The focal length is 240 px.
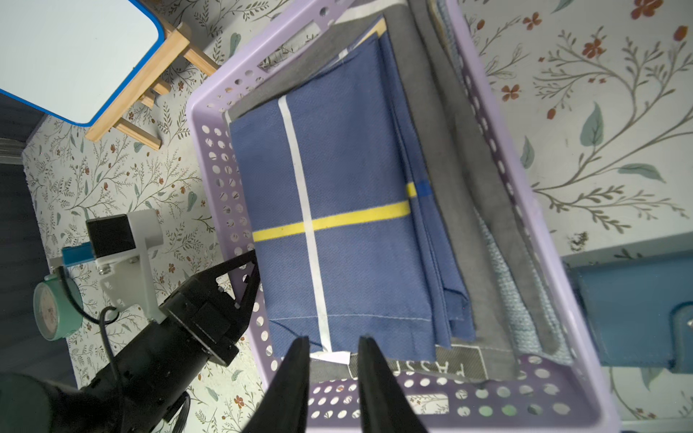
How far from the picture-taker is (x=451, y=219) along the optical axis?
159mm

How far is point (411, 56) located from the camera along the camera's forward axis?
6.22 inches

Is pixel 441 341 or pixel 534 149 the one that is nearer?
pixel 441 341

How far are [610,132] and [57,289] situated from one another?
92.3 cm

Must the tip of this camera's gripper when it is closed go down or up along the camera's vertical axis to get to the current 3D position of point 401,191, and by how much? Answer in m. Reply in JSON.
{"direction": "up", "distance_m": 0.065}

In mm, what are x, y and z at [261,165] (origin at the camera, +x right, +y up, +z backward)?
(-71, 42, -225)

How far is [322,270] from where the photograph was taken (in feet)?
0.679

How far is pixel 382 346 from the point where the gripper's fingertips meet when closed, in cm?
11.7

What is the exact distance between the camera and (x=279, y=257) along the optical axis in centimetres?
22.4

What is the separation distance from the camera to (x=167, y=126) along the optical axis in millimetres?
406

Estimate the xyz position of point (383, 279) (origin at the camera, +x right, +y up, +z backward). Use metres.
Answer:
(0.034, -0.046, -0.183)

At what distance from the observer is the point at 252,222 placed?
0.237 meters

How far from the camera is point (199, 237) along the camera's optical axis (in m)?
0.391

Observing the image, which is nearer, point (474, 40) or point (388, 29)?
point (388, 29)

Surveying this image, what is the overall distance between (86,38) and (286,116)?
0.745 feet

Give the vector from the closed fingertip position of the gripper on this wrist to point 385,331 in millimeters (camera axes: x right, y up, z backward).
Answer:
(37, -36, -95)

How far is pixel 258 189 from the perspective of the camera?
23.0 centimetres

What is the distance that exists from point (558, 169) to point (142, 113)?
59.5 centimetres

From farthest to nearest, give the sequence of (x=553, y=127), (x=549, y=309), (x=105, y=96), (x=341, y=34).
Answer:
(x=105, y=96), (x=553, y=127), (x=341, y=34), (x=549, y=309)

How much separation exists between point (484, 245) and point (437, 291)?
0.041m

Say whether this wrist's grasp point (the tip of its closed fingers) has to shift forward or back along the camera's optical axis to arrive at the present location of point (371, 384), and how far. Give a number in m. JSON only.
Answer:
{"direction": "back", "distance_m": 0.026}

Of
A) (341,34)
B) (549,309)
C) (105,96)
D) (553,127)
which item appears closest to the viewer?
(549,309)

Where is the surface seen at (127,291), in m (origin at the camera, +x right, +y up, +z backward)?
(-0.187, -0.064, -0.215)

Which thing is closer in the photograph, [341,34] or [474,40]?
[341,34]

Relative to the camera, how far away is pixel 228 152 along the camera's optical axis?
0.267m

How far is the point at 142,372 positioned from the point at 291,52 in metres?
0.268

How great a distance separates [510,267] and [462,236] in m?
0.034
